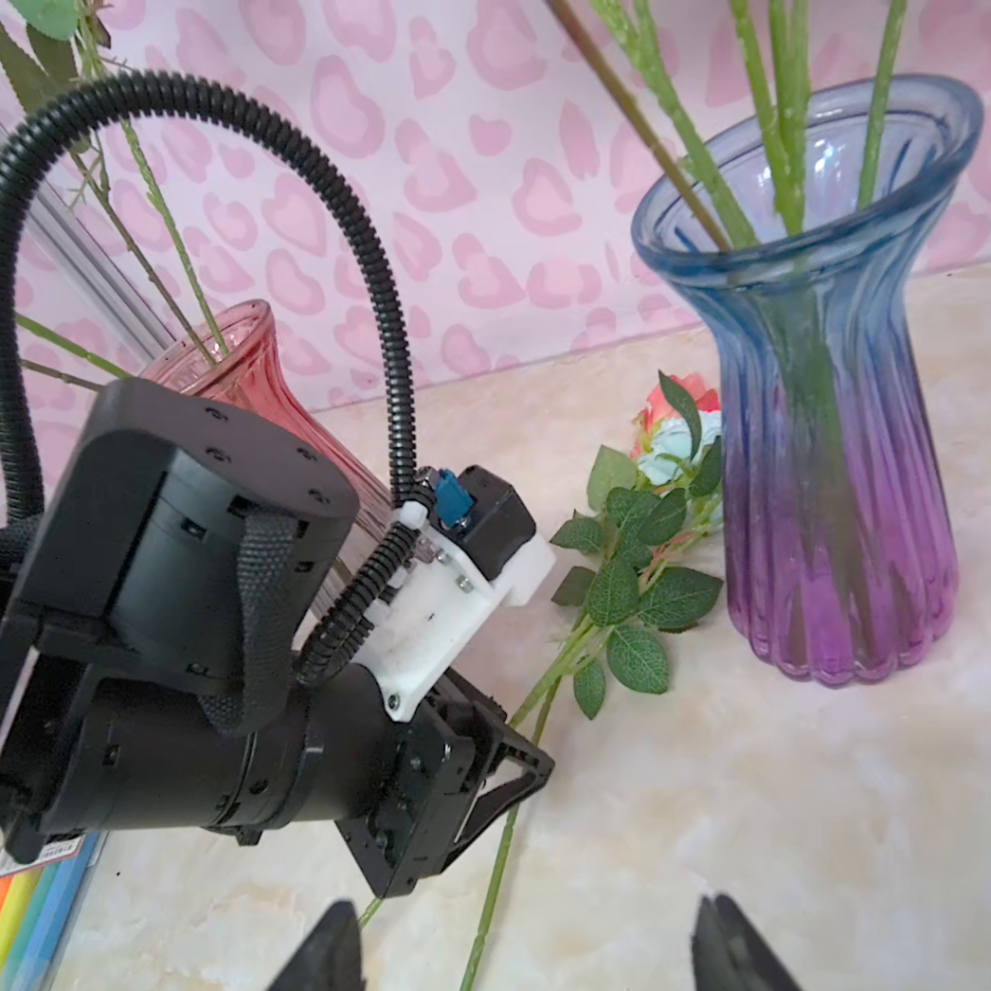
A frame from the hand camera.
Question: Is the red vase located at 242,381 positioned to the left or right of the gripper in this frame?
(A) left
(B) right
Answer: (A) left

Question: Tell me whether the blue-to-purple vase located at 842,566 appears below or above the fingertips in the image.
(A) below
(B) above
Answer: (B) above

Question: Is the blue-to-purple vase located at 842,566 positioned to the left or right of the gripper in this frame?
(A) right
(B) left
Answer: (A) right

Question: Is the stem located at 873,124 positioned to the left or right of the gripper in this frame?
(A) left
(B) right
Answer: (B) right

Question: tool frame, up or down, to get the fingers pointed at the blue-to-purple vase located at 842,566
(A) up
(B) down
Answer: (B) down

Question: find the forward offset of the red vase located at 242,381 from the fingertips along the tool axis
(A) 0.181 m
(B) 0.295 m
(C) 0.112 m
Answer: (B) 0.295 m

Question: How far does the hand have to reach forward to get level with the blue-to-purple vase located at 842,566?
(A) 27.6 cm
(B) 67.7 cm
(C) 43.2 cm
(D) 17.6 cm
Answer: (D) 17.6 cm

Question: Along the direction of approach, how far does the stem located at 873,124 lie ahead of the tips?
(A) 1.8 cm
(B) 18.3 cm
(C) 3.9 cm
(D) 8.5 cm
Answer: (B) 18.3 cm

